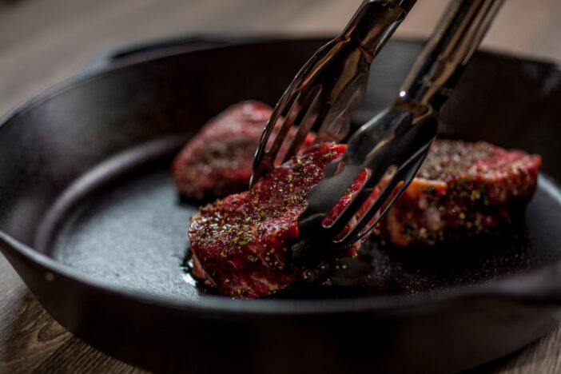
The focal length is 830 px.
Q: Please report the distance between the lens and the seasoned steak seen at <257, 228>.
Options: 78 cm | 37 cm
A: 37 cm
